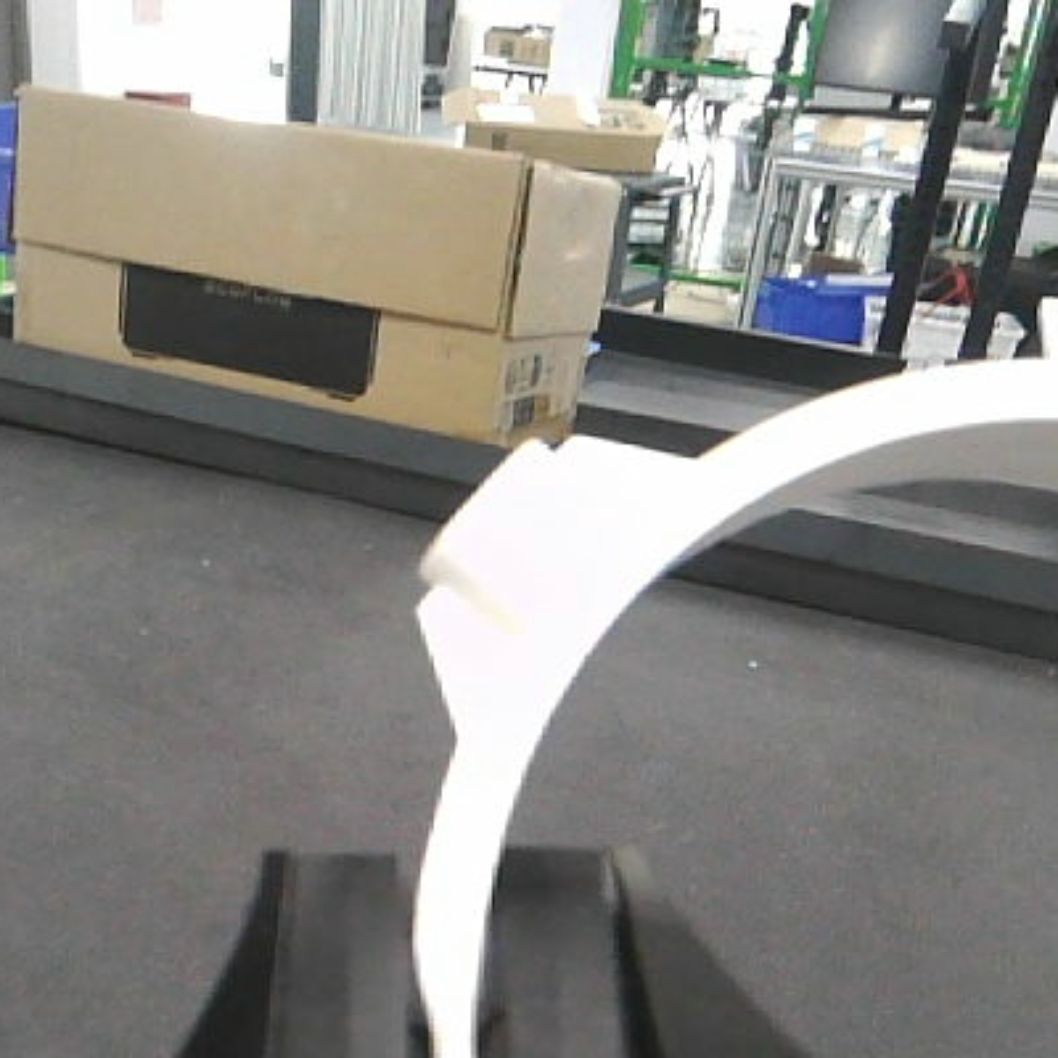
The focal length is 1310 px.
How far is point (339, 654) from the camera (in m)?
0.860
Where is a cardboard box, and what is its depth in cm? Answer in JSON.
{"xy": [392, 279], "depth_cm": 103.6}
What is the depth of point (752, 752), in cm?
78.4
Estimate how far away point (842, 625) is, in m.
0.953
